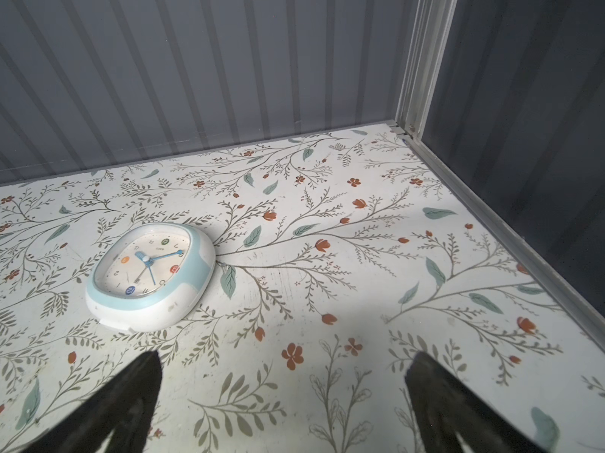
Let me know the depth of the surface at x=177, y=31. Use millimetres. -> approx. 336 millimetres
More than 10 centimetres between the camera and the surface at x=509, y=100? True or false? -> true
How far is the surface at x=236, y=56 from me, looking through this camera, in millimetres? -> approx. 370 millimetres
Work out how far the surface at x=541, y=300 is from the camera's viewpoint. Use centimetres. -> approx. 21.7 centimetres
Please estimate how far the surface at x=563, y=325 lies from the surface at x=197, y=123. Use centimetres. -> approx. 49.3 centimetres
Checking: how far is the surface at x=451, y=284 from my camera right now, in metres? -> approx. 0.229 metres
